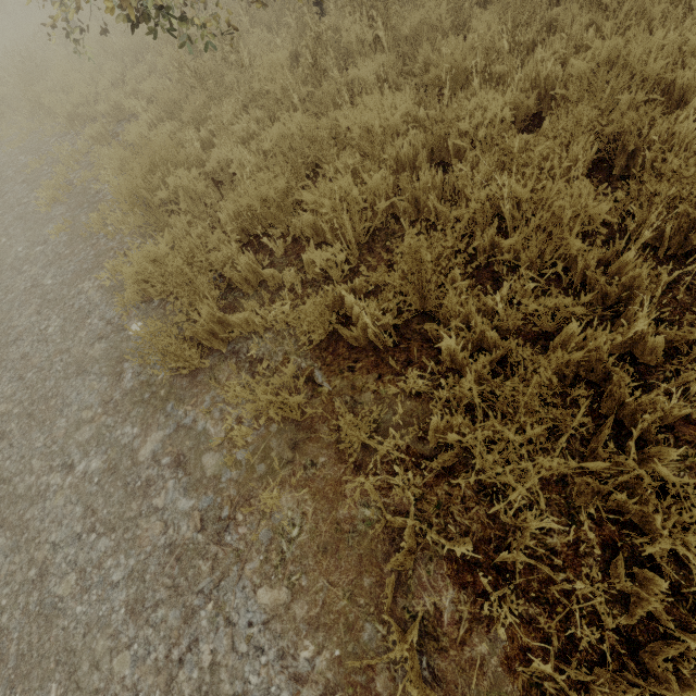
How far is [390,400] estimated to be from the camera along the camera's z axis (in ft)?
7.99

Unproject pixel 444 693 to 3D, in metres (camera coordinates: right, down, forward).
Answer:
(0.45, 1.61, 1.62)

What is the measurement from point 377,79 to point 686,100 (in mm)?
3233

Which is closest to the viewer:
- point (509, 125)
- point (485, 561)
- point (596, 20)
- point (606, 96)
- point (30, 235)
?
point (485, 561)

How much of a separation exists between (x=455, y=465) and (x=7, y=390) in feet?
15.0

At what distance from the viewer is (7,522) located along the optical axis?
282cm

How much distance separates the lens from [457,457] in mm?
2059

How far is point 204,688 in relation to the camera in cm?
189

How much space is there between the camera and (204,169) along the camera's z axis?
4422mm

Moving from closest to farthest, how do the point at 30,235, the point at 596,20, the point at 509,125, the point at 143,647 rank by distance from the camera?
1. the point at 143,647
2. the point at 509,125
3. the point at 596,20
4. the point at 30,235

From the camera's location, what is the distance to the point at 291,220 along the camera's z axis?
11.6 feet

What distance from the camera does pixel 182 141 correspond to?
5.08 m

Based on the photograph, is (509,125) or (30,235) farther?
(30,235)

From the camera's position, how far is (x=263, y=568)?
2111 mm

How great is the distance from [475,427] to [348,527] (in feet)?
3.17

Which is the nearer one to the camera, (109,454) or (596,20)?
(109,454)

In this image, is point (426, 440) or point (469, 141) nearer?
point (426, 440)

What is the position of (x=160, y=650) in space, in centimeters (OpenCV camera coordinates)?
(-110, 177, 204)

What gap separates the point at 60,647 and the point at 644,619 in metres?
3.29

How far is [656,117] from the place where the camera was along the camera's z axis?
8.68 ft

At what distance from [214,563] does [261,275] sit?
2.40 metres

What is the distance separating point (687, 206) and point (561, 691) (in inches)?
108

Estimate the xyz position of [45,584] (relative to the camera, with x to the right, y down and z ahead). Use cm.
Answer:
(-213, 167, 245)
